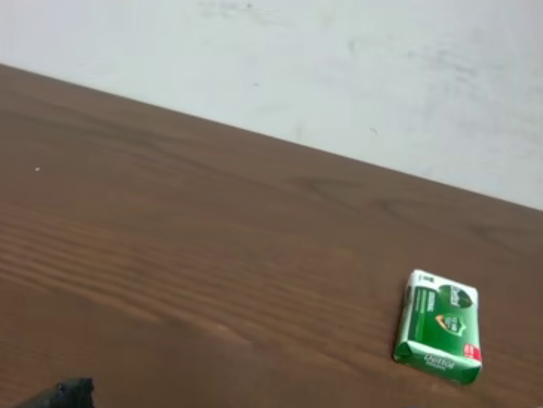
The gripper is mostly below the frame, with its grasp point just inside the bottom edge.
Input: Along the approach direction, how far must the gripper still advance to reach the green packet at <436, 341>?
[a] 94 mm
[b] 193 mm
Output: [b]
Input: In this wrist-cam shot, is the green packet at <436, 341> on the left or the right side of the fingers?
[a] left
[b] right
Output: [b]
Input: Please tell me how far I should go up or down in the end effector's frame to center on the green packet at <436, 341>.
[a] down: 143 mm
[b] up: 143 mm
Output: [a]
